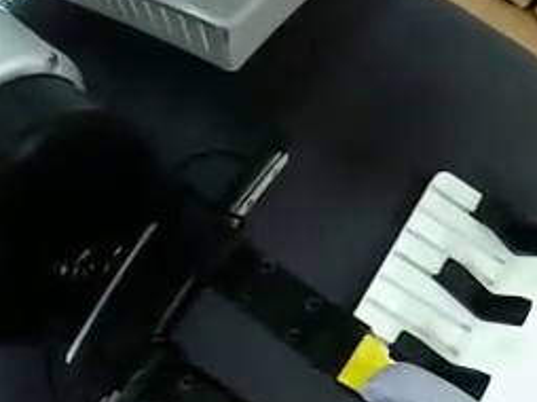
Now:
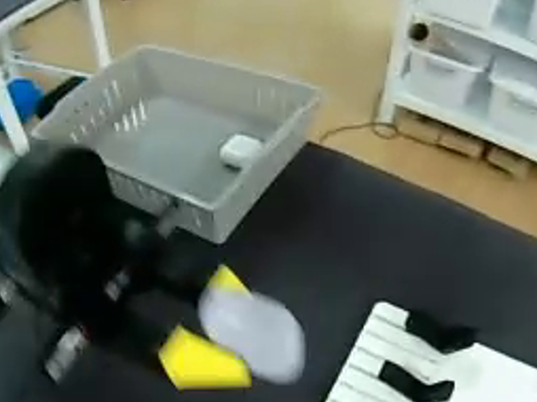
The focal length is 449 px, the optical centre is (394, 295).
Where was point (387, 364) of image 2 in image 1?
[450, 262]
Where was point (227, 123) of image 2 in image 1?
out of view
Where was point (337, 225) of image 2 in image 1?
[391, 62]
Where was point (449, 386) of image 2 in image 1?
[524, 305]
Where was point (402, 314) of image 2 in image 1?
[473, 194]
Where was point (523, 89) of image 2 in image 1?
out of view
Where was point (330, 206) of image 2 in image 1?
[385, 36]
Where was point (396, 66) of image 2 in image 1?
out of view
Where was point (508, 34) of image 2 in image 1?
out of view
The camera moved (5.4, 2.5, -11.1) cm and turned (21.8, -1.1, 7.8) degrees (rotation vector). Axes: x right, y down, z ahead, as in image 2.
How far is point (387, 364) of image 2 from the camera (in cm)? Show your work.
In image 1: (450, 262)
Lens distortion: small
With the camera's turn undone = (450, 262) rotated by (-21.8, 1.1, -7.8) degrees = (468, 428)
Shift in x = 468 − 387 = 81 px
Pixels from centre = 468 − 394 = 74 px
Depth = (focal length × move right − pixels from centre × move ahead) / shift = (449 × 5.4 − 74 × (-11.1)) / 81 = (2424.6 − (-821.4)) / 81 = 3246 / 81 = 40.1 cm
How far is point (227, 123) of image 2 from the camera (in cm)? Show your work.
In image 1: out of view, so can't triangulate
Depth ≈ 58.0 cm
